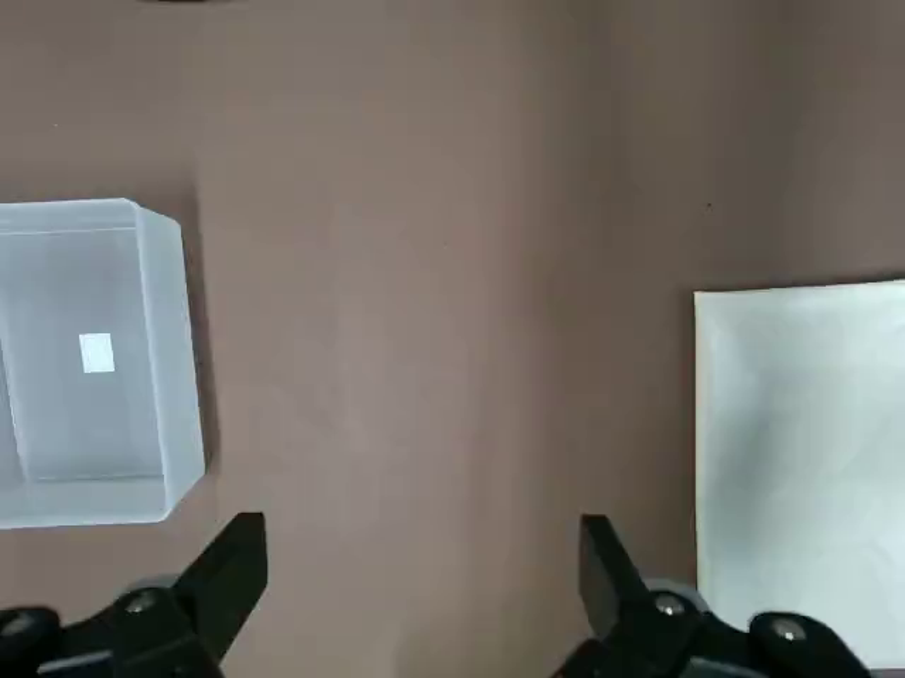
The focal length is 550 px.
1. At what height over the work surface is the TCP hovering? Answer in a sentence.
The drop is 479 mm.
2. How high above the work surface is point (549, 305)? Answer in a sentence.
Its height is 0 mm.
